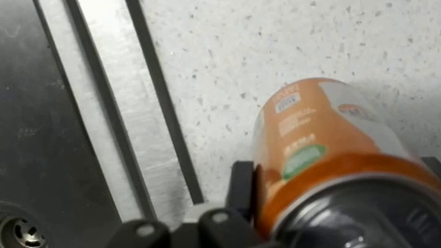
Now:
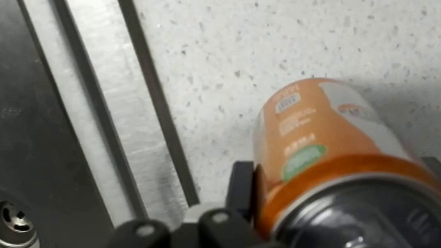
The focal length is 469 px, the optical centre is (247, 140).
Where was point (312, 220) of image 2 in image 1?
[312, 221]
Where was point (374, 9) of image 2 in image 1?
[366, 37]
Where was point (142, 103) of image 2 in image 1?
[156, 123]
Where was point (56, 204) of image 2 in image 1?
[68, 219]
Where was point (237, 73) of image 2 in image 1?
[242, 95]
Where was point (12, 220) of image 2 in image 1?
[23, 237]
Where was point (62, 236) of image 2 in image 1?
out of view
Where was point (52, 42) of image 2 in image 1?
[75, 68]
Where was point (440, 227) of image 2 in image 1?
on the gripper
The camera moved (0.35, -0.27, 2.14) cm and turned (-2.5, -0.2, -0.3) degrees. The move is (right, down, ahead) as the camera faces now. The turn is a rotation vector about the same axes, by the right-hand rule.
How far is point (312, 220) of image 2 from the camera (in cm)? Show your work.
Same point in image 1: (312, 221)
Lens distortion: small
Corrected for the turn = (312, 221) rotated by (2.5, 0.2, 0.3) degrees = (313, 200)
Disparity in y = 200 - 220 = -20 px
Pixels from centre = 200 - 140 = 60 px
Depth = (focal length · move down - pixels from centre · move ahead) / disparity = (469 · (-0.27) - 60 · 2.14) / (-20) = (-126.63 - 128.4) / (-20) = -255.03 / (-20) = 12.8 cm
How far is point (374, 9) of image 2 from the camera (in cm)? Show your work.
Same point in image 1: (366, 37)
Lens distortion: small
Corrected for the turn = (366, 37) rotated by (2.5, 0.2, 0.3) degrees = (370, 16)
Disparity in y = 16 - 9 = 7 px, too small to triangulate
Depth ≈ 21.1 cm
